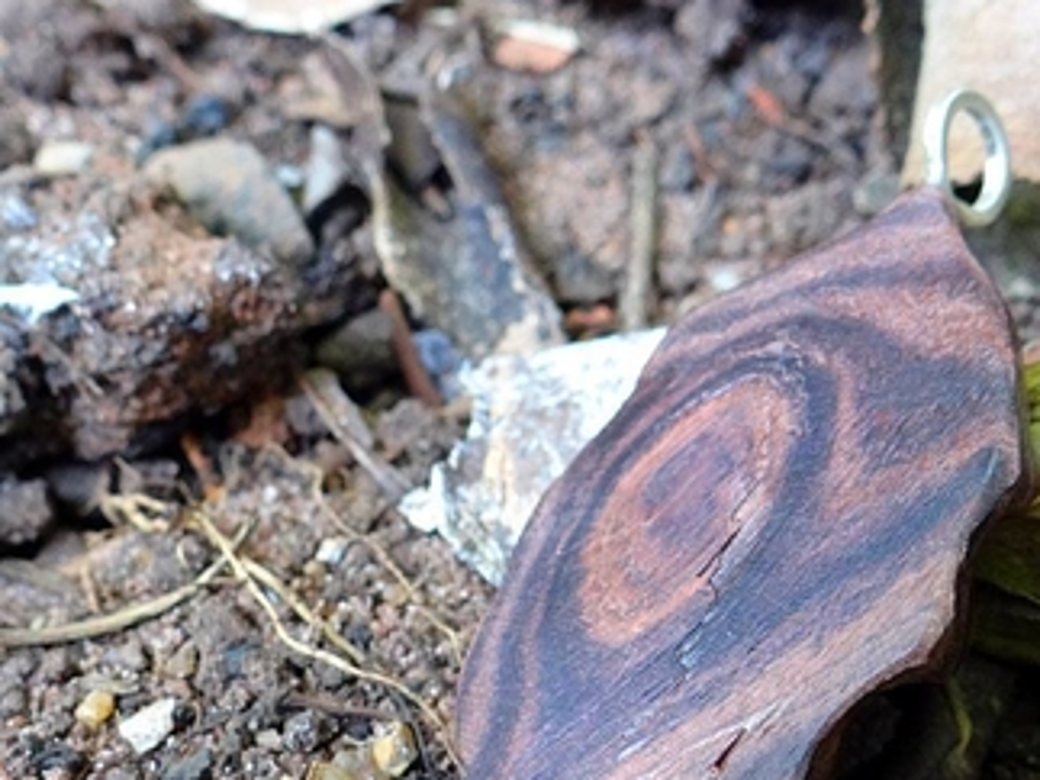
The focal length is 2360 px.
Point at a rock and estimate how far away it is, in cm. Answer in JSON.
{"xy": [233, 195], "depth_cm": 14.3}
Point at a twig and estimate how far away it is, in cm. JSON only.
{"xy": [313, 649], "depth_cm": 12.6}
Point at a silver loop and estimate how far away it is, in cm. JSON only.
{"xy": [990, 156], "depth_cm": 13.1}
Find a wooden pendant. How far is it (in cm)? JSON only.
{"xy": [735, 559], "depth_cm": 11.4}
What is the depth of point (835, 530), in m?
0.112
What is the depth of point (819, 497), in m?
0.113
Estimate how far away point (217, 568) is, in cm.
13.0
